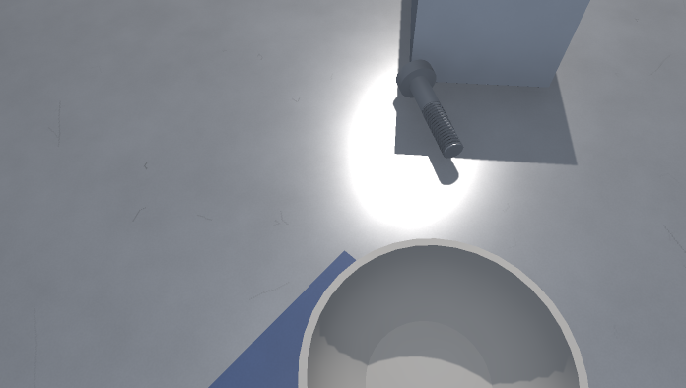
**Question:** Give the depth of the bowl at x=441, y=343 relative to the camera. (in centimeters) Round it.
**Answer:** 19 cm.

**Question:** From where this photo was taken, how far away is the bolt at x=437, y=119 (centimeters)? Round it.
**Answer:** 24 cm.

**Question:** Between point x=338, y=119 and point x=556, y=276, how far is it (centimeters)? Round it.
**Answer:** 14 cm.

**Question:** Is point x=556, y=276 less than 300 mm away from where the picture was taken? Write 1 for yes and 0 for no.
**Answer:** 1

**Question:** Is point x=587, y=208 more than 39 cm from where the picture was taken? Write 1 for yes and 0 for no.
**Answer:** 0

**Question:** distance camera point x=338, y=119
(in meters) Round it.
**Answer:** 0.26 m.

